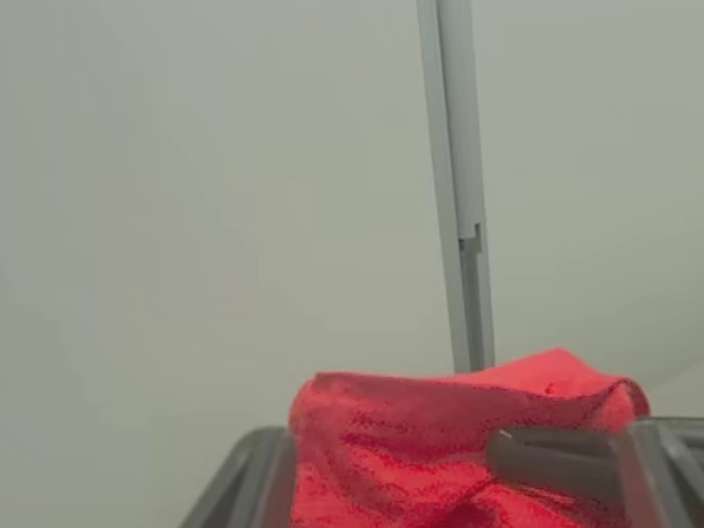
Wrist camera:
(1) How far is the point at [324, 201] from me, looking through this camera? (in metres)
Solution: 0.827
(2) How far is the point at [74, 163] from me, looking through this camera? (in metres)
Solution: 0.696
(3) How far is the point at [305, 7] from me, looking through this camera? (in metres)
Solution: 0.794
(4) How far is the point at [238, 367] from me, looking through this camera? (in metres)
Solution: 0.791
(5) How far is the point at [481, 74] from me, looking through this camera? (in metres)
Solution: 0.919
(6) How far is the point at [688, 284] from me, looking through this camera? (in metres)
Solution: 1.157
